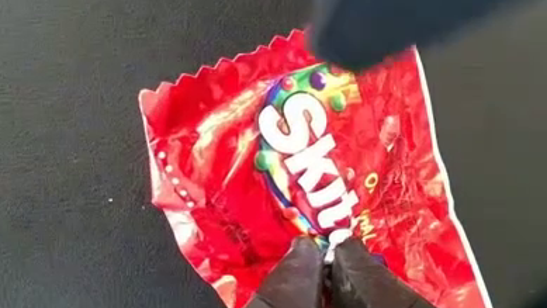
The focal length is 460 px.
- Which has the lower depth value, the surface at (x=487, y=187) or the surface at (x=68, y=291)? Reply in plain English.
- In the depth comparison of the surface at (x=487, y=187) and the surface at (x=68, y=291), the closer one is the surface at (x=68, y=291).
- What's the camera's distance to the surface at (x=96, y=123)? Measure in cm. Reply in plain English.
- From where the picture was taken, the surface at (x=96, y=123) is about 9.6 cm away.
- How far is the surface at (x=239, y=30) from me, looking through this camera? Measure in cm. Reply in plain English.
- The surface at (x=239, y=30) is at a depth of 10.4 cm.
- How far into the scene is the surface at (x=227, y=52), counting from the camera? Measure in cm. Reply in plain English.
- From the viewpoint of this photo, the surface at (x=227, y=52) is 10.3 cm away.
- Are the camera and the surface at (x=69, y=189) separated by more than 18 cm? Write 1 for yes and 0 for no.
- 0
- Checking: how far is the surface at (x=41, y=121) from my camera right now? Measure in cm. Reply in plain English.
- Along the camera's viewing axis, the surface at (x=41, y=121) is 9.4 cm out.
